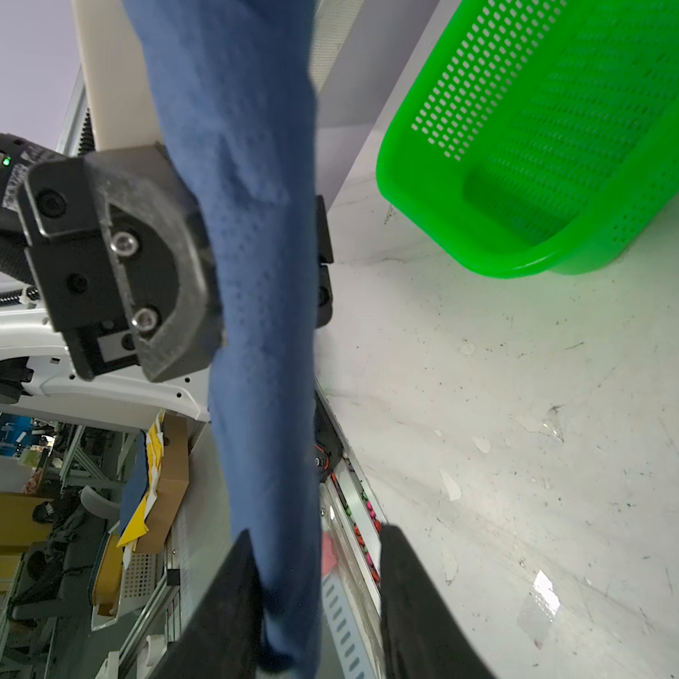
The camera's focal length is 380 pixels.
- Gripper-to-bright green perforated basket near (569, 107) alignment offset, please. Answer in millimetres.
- 238 mm right, 101 mm up
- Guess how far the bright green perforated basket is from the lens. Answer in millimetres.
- around 350 mm
